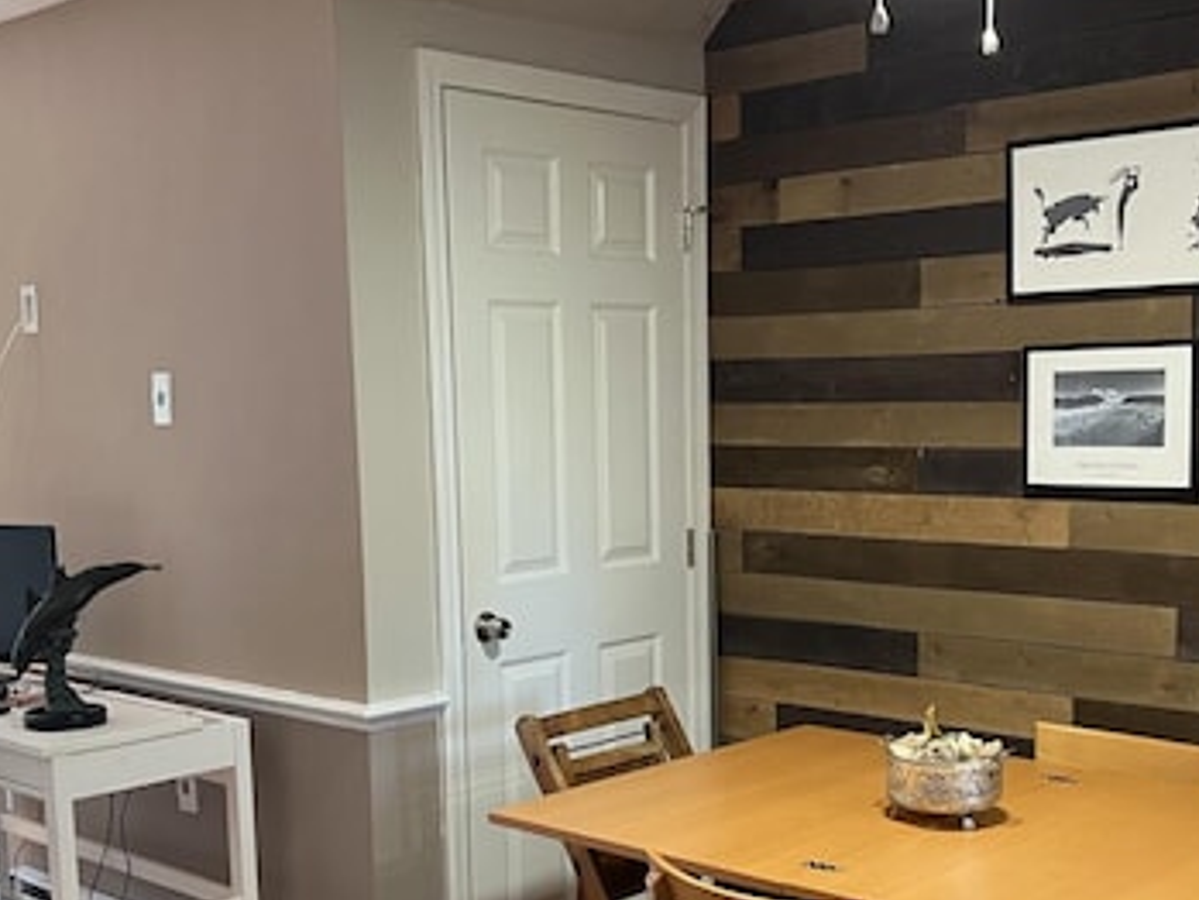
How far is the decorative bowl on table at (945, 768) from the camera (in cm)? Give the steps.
Edge pixels: (885, 768), (1004, 768)
True size ≈ 19.5 cm
Apparent size = 1004 - 885 = 119 px
Focal length ≈ 1640 px
Distance = focal length · true size / apparent size = 1640 · 19.5 / 119 = 268.7 cm
